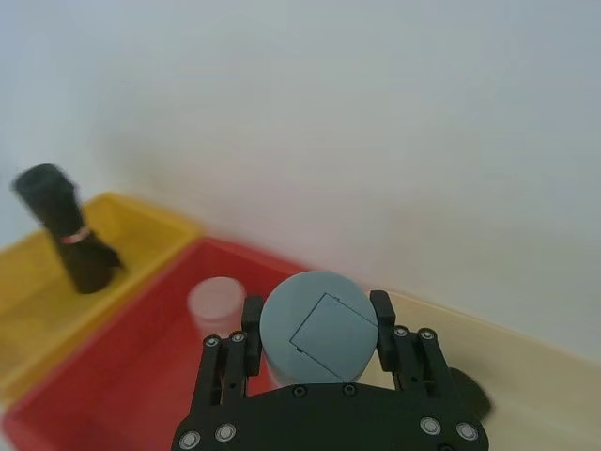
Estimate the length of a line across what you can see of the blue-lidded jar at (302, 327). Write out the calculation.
True size ≈ 4.6 cm
Endpoints: (259, 329), (377, 324)
Apparent size = √((377 - 259)² + (329 - 324)²) = 118 px
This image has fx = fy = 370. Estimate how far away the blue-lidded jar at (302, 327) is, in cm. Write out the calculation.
Distance = focal length · true size / apparent size = 370 · 4.6 / 118 = 14.4 cm
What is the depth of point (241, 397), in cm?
11.6
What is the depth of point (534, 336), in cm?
29.9
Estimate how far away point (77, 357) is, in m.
0.32
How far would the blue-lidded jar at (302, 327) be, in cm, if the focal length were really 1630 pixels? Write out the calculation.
Distance = focal length · true size / apparent size = 1630 · 4.6 / 118 = 63.5 cm
